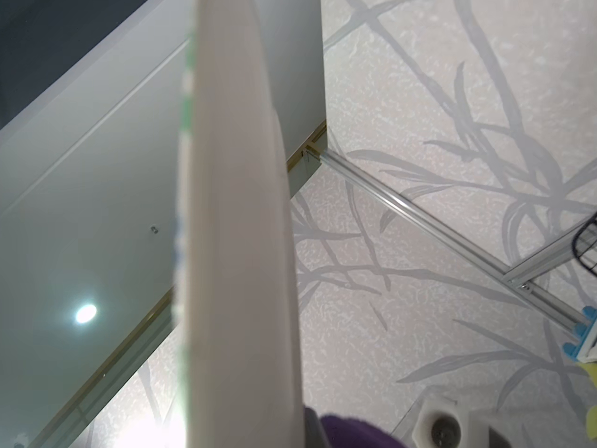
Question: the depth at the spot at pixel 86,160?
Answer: The estimated depth of the spot at pixel 86,160 from the camera is 1506 mm.

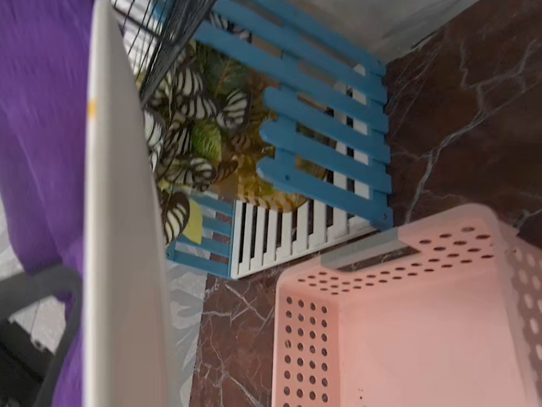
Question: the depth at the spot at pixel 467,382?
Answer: The estimated depth of the spot at pixel 467,382 from the camera is 344 mm.

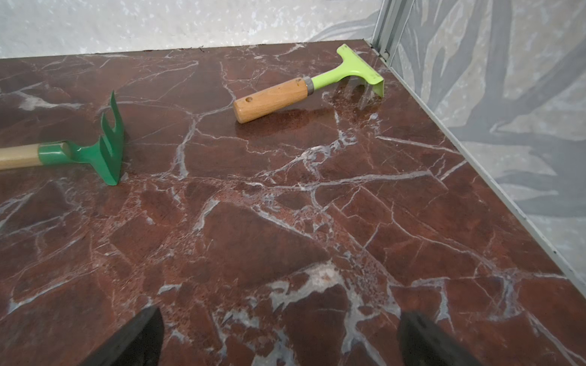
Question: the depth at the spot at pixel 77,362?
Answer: The estimated depth of the spot at pixel 77,362 from the camera is 135 mm.

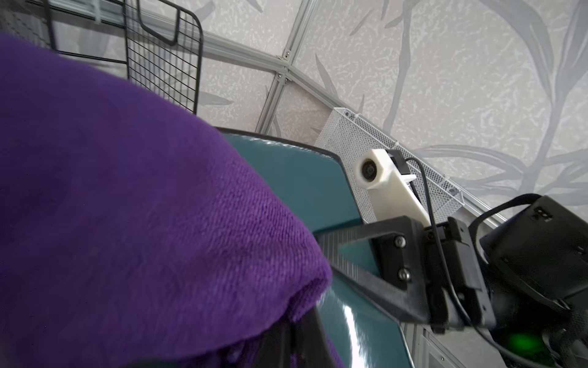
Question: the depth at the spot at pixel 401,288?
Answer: The estimated depth of the spot at pixel 401,288 from the camera is 137 mm.

